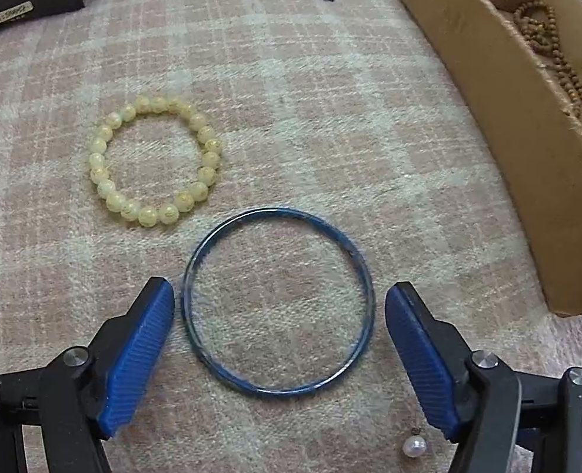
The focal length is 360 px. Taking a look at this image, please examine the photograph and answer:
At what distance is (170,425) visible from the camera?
0.108 metres

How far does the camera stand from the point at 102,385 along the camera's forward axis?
0.067 meters

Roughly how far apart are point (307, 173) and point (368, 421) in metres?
0.103

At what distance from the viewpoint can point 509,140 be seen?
0.510 feet

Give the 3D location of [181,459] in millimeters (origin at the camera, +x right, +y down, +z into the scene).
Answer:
(-36, 78, 104)

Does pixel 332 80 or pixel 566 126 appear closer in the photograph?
pixel 566 126

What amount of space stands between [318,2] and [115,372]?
0.766 feet

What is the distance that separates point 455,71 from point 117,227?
199 millimetres

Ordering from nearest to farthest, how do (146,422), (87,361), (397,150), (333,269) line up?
1. (87,361)
2. (146,422)
3. (333,269)
4. (397,150)

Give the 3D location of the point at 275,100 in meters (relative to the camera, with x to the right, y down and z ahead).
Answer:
(-0.007, -0.064, 0.163)

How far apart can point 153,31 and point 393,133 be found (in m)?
0.142

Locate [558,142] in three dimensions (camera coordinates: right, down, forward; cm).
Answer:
(11.5, -3.5, 12.0)

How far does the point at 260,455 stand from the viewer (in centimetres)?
11.0

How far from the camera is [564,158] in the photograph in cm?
11.9

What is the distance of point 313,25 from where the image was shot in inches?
7.45

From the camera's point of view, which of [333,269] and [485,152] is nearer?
[333,269]

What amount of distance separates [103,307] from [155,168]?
6.0 centimetres

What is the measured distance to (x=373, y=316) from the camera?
0.434ft

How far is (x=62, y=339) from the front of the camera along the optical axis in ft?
0.362

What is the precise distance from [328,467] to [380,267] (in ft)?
0.263

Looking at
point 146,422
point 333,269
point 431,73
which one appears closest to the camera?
point 146,422

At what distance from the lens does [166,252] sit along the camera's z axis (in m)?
0.129

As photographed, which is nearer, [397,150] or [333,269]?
[333,269]
